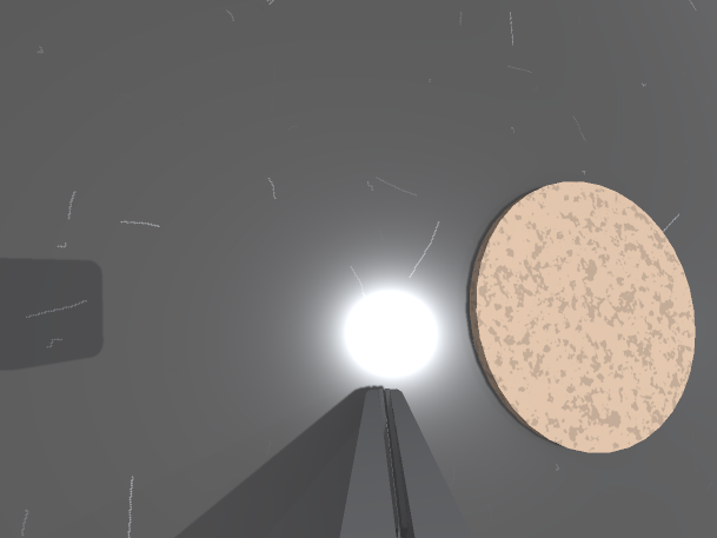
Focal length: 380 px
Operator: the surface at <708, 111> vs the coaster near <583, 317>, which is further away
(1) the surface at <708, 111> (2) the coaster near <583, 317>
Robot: (1) the surface at <708, 111>
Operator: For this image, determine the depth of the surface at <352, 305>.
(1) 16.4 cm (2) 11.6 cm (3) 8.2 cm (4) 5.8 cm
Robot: (2) 11.6 cm
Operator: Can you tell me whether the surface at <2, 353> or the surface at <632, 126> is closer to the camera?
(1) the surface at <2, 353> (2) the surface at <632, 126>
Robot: (1) the surface at <2, 353>
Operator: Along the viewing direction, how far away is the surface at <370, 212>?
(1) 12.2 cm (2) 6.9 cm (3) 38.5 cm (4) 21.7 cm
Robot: (1) 12.2 cm
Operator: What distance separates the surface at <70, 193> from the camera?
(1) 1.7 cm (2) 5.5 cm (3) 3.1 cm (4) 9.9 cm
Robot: (4) 9.9 cm
